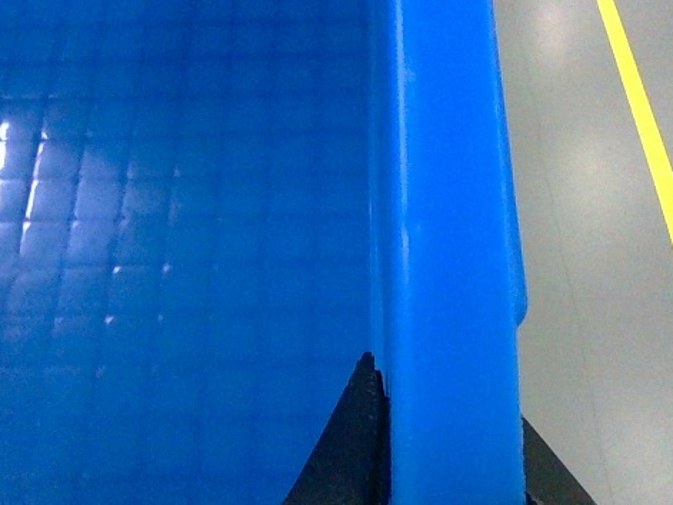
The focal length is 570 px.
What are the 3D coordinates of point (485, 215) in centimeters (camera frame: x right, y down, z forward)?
(1.9, -0.5, 7.4)

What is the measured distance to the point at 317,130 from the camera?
26.3cm

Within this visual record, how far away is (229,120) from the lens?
265 millimetres

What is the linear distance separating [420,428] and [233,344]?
174 millimetres

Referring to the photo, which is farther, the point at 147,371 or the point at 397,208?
the point at 147,371

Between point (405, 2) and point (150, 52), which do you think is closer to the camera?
point (405, 2)

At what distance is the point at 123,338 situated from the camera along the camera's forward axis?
0.783 ft

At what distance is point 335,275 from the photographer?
243 millimetres

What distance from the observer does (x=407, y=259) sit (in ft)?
0.242

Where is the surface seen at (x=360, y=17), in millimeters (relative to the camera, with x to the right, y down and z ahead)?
(13, -120, 290)

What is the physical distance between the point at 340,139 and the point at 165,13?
4.33 inches

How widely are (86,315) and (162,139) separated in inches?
3.31

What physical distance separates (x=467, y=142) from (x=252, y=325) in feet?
0.571

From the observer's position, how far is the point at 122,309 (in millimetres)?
242

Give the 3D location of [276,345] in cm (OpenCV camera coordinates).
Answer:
(-2.4, 3.7, 23.4)

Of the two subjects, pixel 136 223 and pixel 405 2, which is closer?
pixel 405 2

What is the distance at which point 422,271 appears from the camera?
0.073 metres

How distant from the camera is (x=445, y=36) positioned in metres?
0.082

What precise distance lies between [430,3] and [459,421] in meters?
0.060

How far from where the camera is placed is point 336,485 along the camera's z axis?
66mm

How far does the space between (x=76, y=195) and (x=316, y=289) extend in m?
0.116
